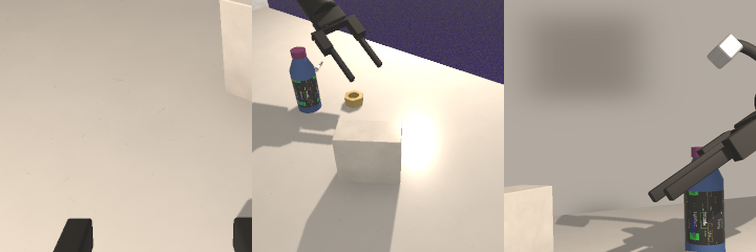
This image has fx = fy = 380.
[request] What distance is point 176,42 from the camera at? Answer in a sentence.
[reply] The camera is separated from point 176,42 by 39.6 cm.
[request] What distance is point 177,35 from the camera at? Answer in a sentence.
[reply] The camera is separated from point 177,35 by 40.4 cm.
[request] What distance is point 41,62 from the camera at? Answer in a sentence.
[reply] The camera is separated from point 41,62 by 42.5 cm.
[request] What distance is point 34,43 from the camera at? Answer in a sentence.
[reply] The camera is separated from point 34,43 by 45.4 cm.
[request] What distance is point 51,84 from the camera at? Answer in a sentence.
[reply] The camera is separated from point 51,84 by 39.4 cm.
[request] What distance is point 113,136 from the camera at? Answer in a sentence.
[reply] The camera is separated from point 113,136 by 32.7 cm.
